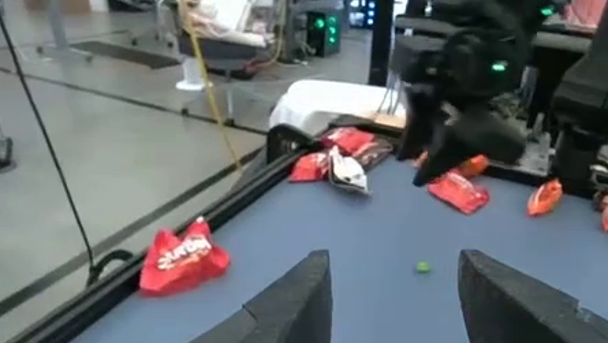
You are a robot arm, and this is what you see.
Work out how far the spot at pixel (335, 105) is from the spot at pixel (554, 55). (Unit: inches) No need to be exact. 36 in
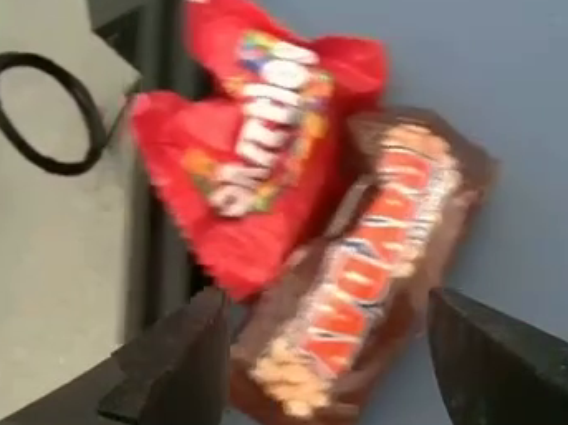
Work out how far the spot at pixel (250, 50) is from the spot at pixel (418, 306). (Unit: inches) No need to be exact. 3 in
